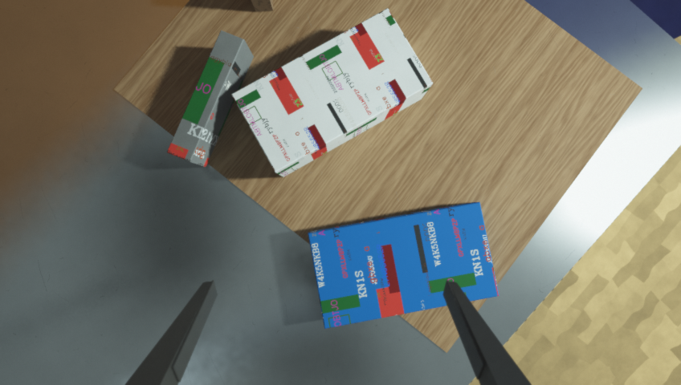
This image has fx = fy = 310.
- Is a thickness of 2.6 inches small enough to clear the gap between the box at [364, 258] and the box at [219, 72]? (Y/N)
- Y
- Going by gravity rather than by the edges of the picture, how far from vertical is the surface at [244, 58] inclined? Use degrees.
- 0 degrees
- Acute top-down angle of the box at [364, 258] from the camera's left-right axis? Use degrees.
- 10 degrees
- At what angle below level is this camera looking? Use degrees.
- 87 degrees
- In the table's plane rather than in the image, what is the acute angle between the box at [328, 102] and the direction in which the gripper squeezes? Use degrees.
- 30 degrees
